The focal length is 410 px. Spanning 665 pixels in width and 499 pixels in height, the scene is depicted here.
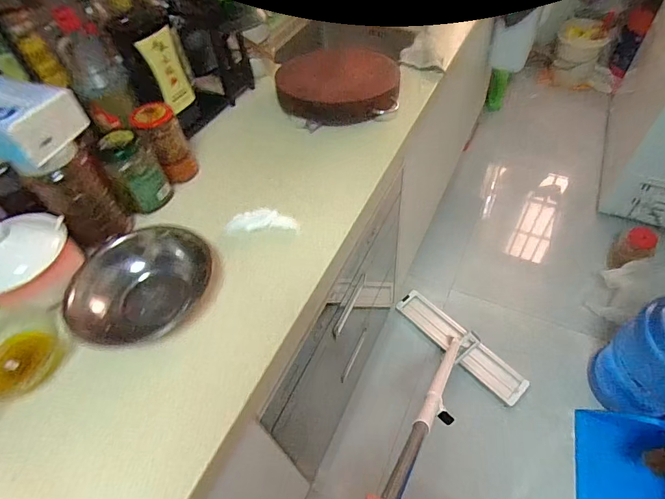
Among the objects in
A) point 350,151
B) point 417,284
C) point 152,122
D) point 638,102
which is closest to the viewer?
point 152,122

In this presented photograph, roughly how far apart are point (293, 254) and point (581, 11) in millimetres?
2107

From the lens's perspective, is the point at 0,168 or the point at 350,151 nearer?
the point at 0,168

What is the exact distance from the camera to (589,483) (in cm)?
107.1

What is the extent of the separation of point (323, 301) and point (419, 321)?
0.796 m

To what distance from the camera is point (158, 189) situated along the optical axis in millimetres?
671

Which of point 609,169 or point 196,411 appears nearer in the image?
point 196,411

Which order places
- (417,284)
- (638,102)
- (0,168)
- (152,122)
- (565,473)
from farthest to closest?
(638,102) → (417,284) → (565,473) → (152,122) → (0,168)

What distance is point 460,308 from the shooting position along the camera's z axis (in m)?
1.461

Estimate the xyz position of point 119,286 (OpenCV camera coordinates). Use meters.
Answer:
(-0.290, 0.050, 0.577)

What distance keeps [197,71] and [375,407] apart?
3.386 ft

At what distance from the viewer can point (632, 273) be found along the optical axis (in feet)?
4.133

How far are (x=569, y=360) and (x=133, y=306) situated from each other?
127.1 centimetres

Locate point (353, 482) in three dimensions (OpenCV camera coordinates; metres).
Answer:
(0.063, 0.671, 1.168)

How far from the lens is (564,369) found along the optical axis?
124.9 cm

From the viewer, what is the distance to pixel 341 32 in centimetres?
117.4

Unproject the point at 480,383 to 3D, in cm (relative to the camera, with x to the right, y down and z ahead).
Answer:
(46.4, 41.8, 123.6)

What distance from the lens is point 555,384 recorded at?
4.046ft

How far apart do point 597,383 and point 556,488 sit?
13.08 inches

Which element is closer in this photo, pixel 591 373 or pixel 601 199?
pixel 591 373

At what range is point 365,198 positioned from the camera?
26.07 inches

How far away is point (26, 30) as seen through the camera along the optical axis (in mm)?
580

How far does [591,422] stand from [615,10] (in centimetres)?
179.4
